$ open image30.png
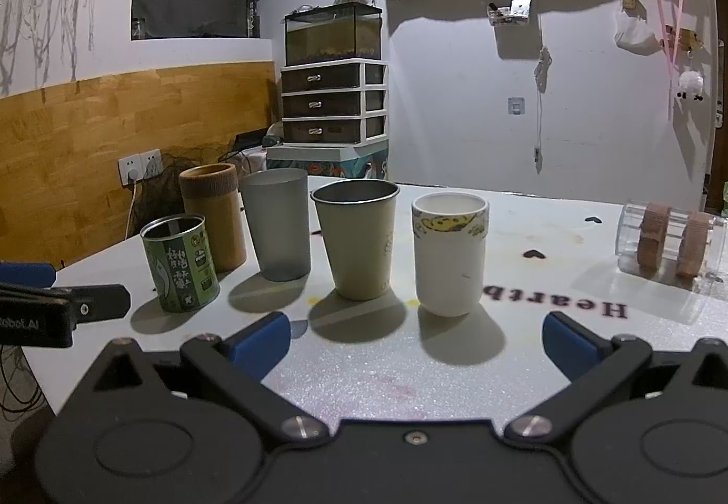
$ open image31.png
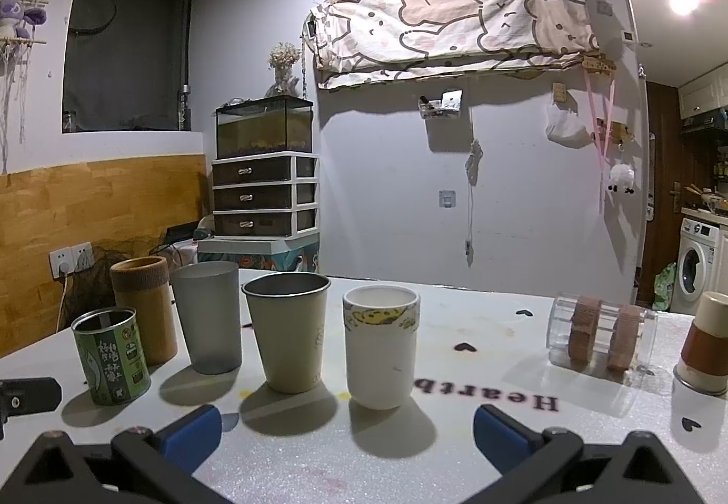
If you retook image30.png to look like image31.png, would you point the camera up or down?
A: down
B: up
B: up
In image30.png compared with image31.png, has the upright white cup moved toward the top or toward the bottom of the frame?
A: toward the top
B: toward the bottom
A: toward the top
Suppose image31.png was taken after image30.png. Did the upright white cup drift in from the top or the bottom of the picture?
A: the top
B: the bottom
A: the top
